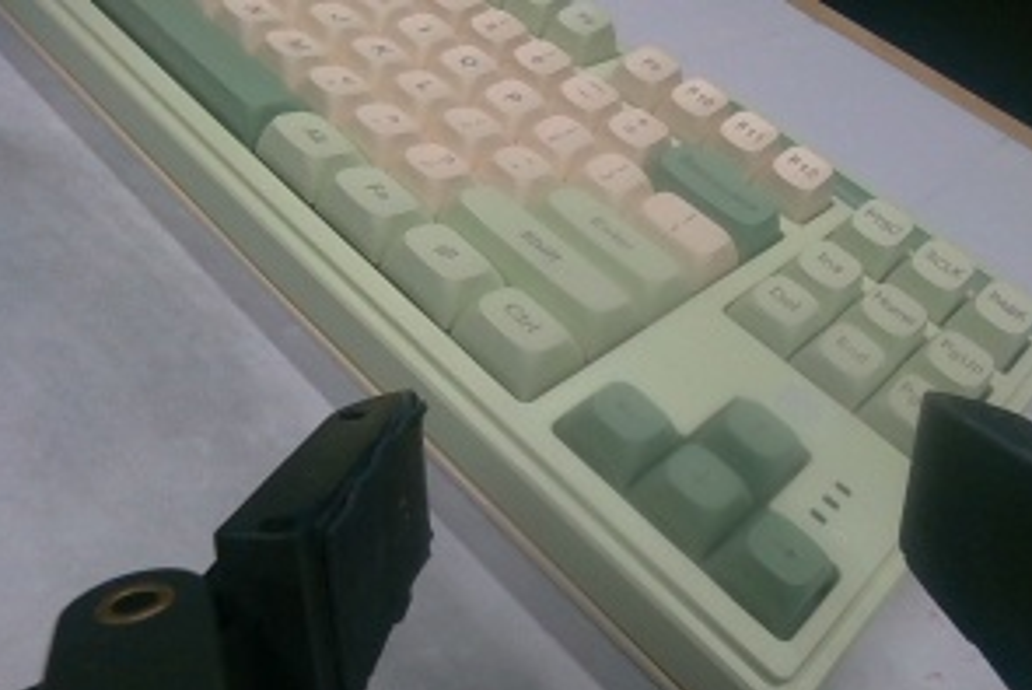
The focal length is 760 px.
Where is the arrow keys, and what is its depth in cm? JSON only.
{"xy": [697, 492], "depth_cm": 13.6}
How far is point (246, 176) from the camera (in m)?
0.170
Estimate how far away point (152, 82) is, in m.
0.183
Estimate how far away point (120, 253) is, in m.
0.173
